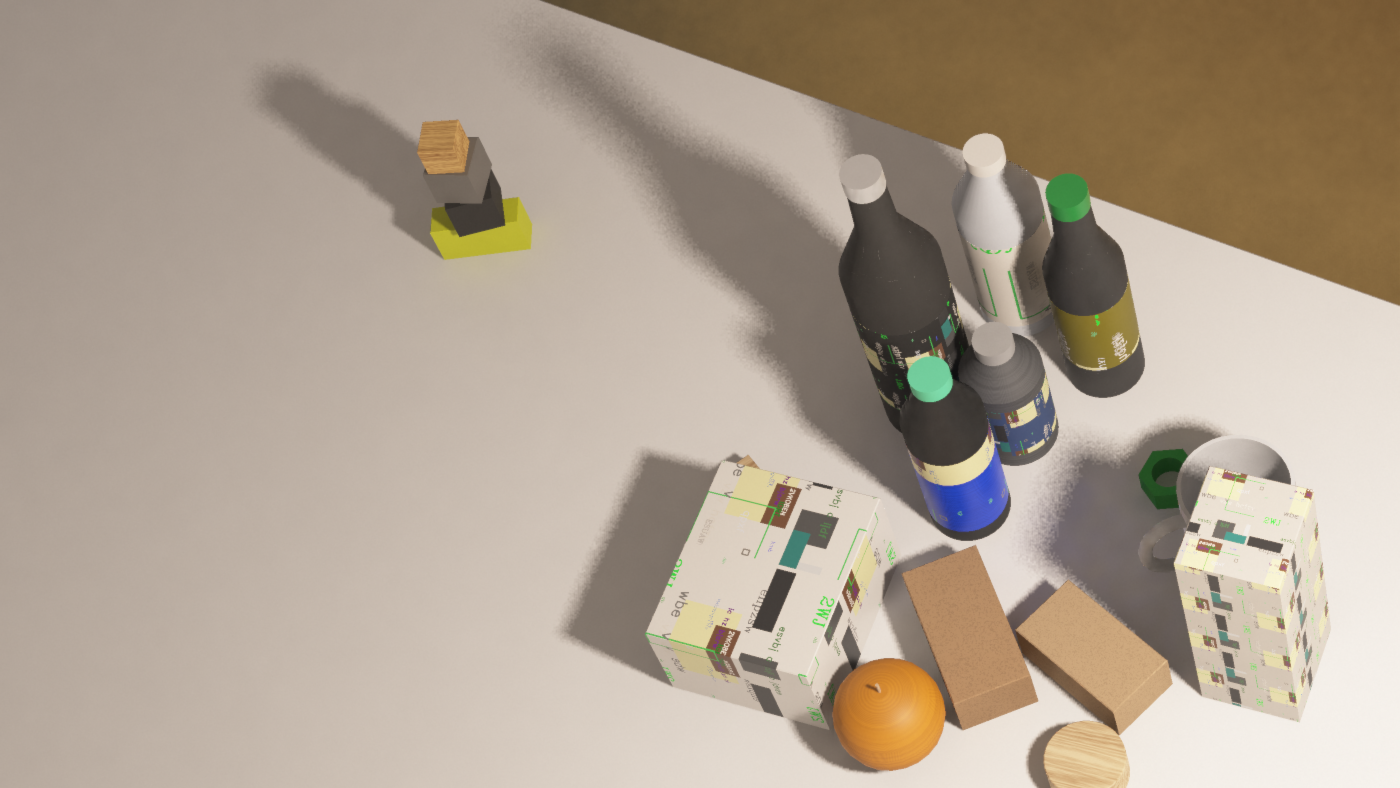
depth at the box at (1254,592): 1.96 m
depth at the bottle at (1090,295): 2.17 m
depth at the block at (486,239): 2.48 m
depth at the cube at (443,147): 2.37 m
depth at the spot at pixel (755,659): 2.14 m
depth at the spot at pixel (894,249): 2.12 m
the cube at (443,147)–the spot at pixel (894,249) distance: 0.43 m
